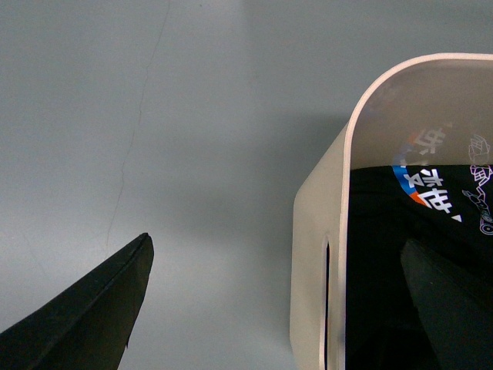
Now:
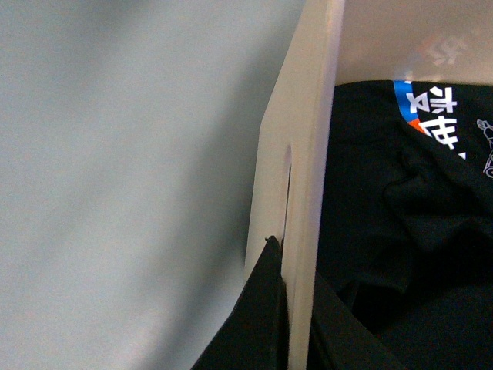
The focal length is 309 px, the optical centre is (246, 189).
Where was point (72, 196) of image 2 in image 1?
[156, 260]
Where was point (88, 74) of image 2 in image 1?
[170, 154]
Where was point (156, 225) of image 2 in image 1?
[231, 286]
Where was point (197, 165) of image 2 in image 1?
[265, 229]
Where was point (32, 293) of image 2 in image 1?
hidden
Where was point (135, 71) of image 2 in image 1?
[209, 149]
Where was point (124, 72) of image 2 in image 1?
[200, 150]
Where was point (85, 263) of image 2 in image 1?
[167, 323]
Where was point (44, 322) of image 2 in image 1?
out of view
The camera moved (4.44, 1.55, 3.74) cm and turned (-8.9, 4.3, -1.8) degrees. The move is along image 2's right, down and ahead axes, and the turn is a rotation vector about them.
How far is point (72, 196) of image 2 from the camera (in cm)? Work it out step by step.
Same point in image 1: (156, 260)
Lens distortion: small
With the camera's turn undone = (156, 260) rotated by (8.9, -4.3, 1.8) degrees = (131, 209)
Shift in x = 131 - 72 = 59 px
Pixels from centre = 131 - 246 = -115 px
Depth = (focal length * move right - pixels from centre * move ahead) / shift = (309 * 4.44 - (-115) * 3.74) / 59 = (1371.96 - (-430.1)) / 59 = 1802.06 / 59 = 30.5 cm
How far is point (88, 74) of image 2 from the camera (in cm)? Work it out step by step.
Same point in image 1: (170, 154)
Lens distortion: small
With the camera's turn undone = (170, 154) rotated by (8.9, -4.3, 1.8) degrees = (144, 100)
Shift in x = 144 - 88 = 56 px
Pixels from centre = 144 - 246 = -102 px
Depth = (focal length * move right - pixels from centre * move ahead) / shift = (309 * 4.44 - (-102) * 3.74) / 56 = (1371.96 - (-381.48)) / 56 = 1753.44 / 56 = 31.3 cm
